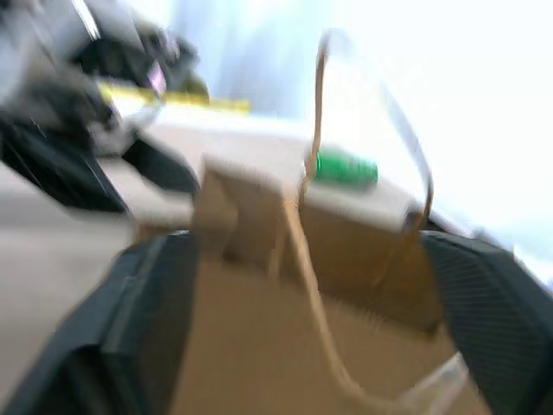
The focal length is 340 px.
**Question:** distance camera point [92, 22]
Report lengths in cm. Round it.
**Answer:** 16

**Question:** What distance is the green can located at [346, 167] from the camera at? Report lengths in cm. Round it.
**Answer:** 60

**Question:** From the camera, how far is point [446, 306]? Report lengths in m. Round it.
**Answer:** 0.09

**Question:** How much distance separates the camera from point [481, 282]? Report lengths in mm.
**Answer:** 72

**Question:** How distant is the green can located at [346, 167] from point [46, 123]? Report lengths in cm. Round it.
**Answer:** 50

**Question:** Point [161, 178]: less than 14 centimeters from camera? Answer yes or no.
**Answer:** no

